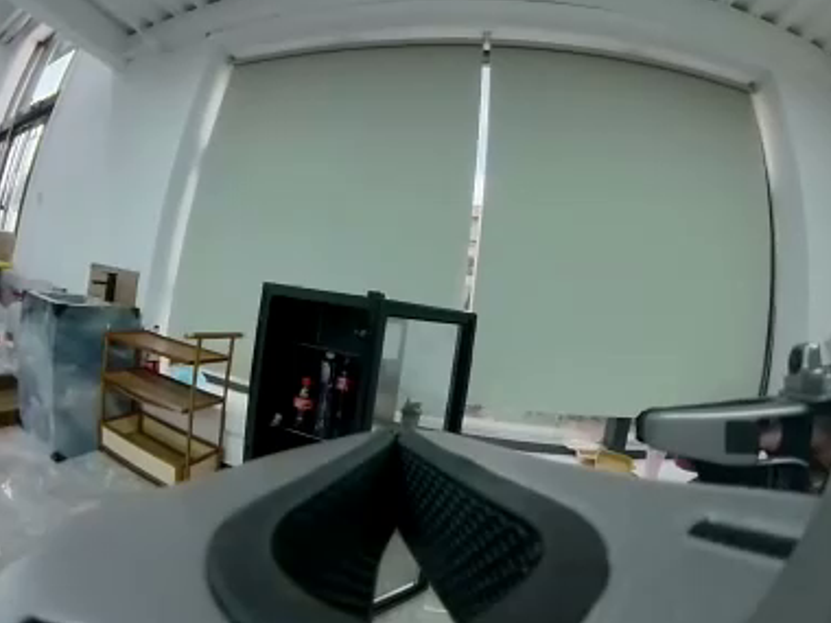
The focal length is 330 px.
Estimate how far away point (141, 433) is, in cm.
158.0
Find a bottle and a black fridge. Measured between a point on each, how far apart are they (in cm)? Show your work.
Bottle: at (302, 403), depth ≈ 99.0 cm
Black fridge: at (342, 363), depth ≈ 116.4 cm
Gap across the image ≈ 13.3 cm
Depth gap = 116.4 - 99.0 = 17.4 cm
Total distance = √(gap across the image² + depth gap²) = √(13.3² + 17.4²) = 21.9 cm
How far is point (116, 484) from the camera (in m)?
1.136
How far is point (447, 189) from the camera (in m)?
1.627
